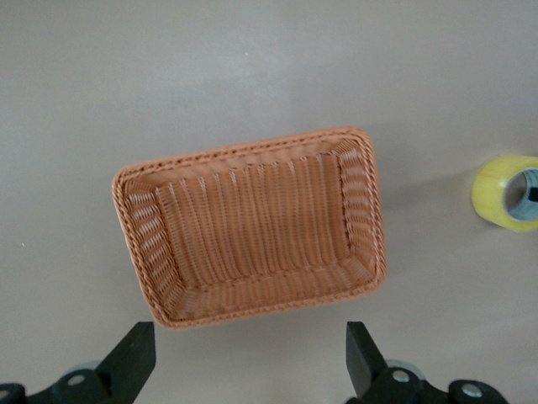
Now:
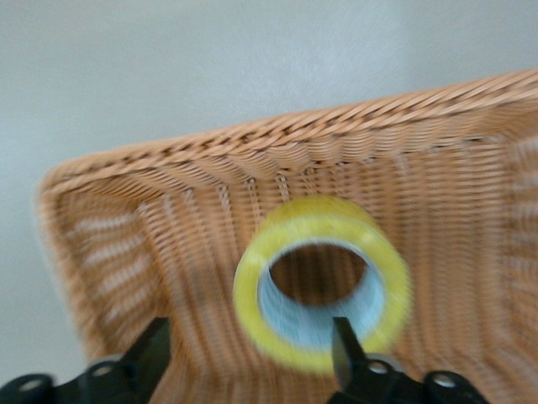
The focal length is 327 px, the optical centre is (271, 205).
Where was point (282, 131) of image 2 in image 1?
[232, 152]
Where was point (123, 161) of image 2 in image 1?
[158, 165]
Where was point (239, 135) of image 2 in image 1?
[213, 153]
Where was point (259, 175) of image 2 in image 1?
[221, 171]
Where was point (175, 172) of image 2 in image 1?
[180, 170]
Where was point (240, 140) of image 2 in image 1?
[213, 155]
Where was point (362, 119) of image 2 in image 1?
[266, 146]
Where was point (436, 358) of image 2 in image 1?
[315, 266]
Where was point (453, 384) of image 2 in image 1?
on the gripper
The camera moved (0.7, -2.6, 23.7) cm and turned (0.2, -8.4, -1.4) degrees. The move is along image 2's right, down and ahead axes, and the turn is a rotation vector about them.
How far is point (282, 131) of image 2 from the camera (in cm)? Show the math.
In image 1: (232, 152)
Lens distortion: small
Corrected for the turn = (232, 152) rotated by (-0.2, 8.4, 1.4) degrees = (281, 153)
Parallax in y = 153 - 131 = 22 px
Pixels from centre = 153 - 205 = -52 px
Depth = (focal length * move down - pixels from centre * move ahead) / parallax = (327 * (-2.6) - (-52) * 23.7) / 22 = (-850.2 - (-1232.4)) / 22 = 382.2 / 22 = 17.4 cm
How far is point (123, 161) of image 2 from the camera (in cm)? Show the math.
In image 1: (158, 165)
Lens distortion: small
Corrected for the turn = (158, 165) rotated by (-0.2, 8.4, 1.4) degrees = (210, 166)
Parallax in x = 210 - 123 = 87 px
Pixels from centre = 210 - 271 = -61 px
Depth = (focal length * move right - pixels from centre * move ahead) / parallax = (327 * 0.7 - (-61) * 23.7) / 87 = (228.9 - (-1445.7)) / 87 = 1674.6 / 87 = 19.2 cm
